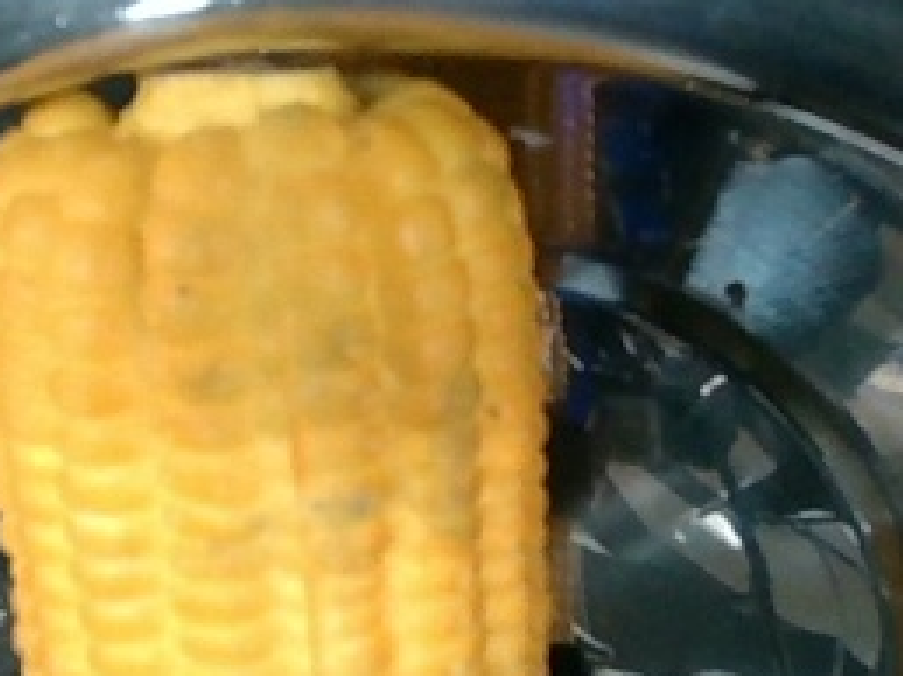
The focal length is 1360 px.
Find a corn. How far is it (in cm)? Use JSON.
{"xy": [253, 348], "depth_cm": 10.5}
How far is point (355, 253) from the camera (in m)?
0.107
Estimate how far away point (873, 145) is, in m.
0.103
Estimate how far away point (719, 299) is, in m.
0.165
